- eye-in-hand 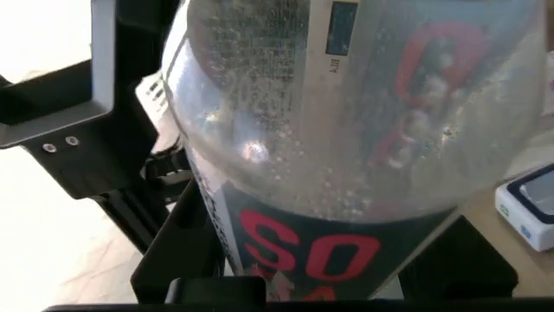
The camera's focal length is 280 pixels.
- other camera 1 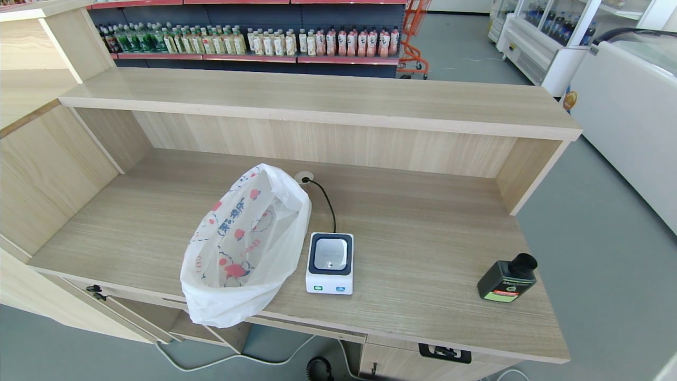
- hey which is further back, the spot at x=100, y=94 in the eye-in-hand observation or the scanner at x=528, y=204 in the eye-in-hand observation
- The scanner at x=528, y=204 in the eye-in-hand observation.
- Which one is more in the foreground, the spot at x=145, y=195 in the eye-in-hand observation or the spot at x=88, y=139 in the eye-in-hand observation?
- The spot at x=88, y=139 in the eye-in-hand observation.
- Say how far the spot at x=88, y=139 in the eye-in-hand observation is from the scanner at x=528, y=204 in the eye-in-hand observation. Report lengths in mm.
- ~592 millimeters.
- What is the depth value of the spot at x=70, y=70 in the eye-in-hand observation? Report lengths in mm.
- ~228 millimeters.
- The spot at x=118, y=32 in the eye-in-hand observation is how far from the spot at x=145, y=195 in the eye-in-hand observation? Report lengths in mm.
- ~185 millimeters.
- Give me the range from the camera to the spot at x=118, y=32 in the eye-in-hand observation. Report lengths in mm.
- ~173 millimeters.
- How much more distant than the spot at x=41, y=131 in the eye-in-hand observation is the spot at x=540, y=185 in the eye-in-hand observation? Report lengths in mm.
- ~213 millimeters.
